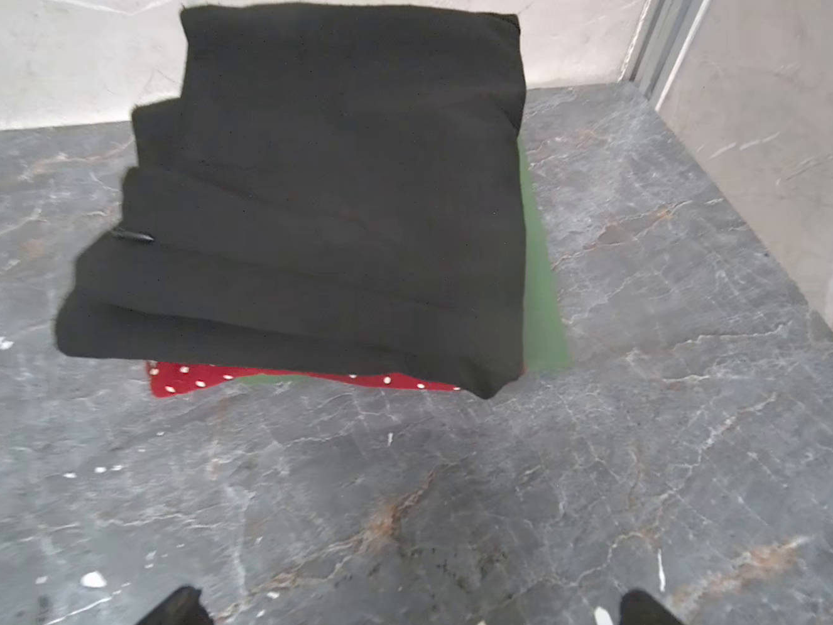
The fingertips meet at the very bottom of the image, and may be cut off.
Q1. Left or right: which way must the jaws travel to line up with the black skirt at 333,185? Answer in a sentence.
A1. Pretty sure it's left.

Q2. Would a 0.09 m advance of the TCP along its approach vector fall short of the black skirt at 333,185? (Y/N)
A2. Y.

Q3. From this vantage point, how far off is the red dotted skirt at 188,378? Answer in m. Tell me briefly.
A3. Roughly 0.217 m.

